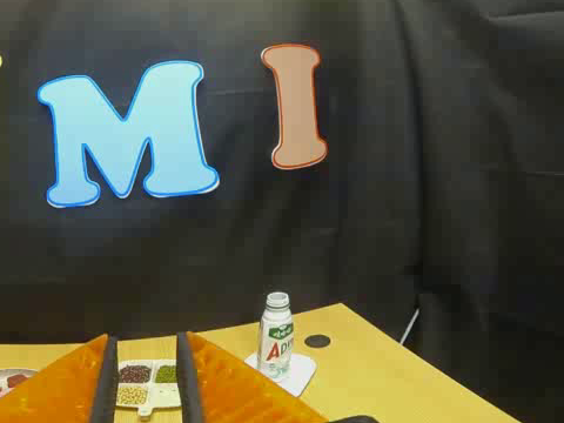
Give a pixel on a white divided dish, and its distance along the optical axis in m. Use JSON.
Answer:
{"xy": [148, 391], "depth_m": 0.611}

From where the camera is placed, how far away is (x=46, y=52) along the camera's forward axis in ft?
2.345

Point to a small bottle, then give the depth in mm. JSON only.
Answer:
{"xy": [276, 333], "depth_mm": 668}

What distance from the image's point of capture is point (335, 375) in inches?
28.70

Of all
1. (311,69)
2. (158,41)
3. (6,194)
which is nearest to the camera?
(6,194)

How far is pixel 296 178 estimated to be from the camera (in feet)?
3.208

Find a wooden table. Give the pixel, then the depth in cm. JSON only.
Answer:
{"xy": [400, 407], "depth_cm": 60.1}

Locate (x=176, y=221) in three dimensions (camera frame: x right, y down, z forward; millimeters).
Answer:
(-238, 27, 856)

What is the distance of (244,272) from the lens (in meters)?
0.939

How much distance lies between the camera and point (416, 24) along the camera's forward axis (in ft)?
3.160

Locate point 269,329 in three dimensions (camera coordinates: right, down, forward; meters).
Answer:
(-0.011, 0.242, 0.671)

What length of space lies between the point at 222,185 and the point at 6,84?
1.952 ft

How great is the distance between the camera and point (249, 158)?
0.917 m

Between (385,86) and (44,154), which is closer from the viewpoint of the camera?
(44,154)

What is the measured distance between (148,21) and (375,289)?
1.036 m

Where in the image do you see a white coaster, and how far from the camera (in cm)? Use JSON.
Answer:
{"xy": [296, 375], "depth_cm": 71.3}

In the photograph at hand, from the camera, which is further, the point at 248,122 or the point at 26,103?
the point at 248,122

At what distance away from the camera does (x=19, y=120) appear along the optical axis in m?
0.697

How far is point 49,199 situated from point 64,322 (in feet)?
1.131

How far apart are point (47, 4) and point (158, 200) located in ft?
2.156

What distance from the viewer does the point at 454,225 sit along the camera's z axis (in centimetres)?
101.4
